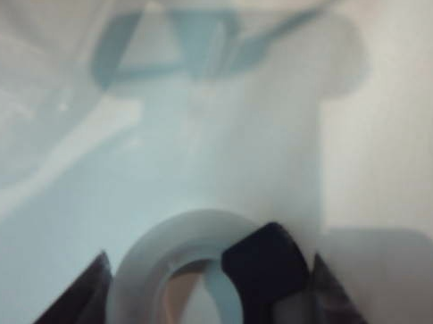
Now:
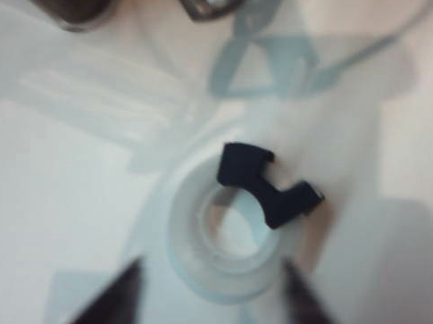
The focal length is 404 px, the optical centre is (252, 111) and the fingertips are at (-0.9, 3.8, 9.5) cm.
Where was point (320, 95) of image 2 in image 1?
[245, 77]
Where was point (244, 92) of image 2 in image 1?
[139, 71]
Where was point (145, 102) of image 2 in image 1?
out of view
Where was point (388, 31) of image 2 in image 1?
out of view
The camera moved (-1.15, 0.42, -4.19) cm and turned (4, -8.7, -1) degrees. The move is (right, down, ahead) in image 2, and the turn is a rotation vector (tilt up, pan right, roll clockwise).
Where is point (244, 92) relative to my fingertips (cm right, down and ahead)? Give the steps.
Same point in image 1: (139, 71)
Lens distortion: small
With the camera's turn undone = (139, 71) rotated by (-4, 8.7, 1) degrees = (204, 99)
Disparity in x = 204 − 244 = -40 px
Pixels from centre = 204 − 252 = -48 px
Depth = (focal length × move right − pixels from centre × move ahead) / disparity = (404 × (-1.15) − (-48) × (-4.19)) / (-40) = (-464.6 − 201.12) / (-40) = -665.72 / (-40) = 16.6 cm
Right of the camera = (x − centre x) × depth / focal length = (244 − 252) × 16.6 / 404 = -0.3 cm
Down from the camera = (y − centre y) × depth / focal length = (92 − 111) × 16.6 / 404 = -0.8 cm
From the fingertips = (right, down, depth) − fingertips = (-0.3, -0.8, 16.6) − (-0.9, 3.8, 9.5) = (0.6, -4.6, 7.1) cm
If I closed now, would that point be between the fingertips? no
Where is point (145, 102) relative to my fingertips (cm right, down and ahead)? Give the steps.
Same point in image 1: out of view, so can't triangulate
Depth by eye ≈ 17.7 cm
Right of the camera = (x − centre x) × depth / focal length = (145 − 252) × 17.7 / 404 = -4.7 cm
Down from the camera = (y − centre y) × depth / focal length = (102 − 111) × 17.7 / 404 = -0.4 cm
From the fingertips = (right, down, depth) − fingertips = (-4.7, -0.4, 17.7) − (-0.9, 3.8, 9.5) = (-3.8, -4.2, 8.2) cm
If I closed now, would that point be between the fingertips? no
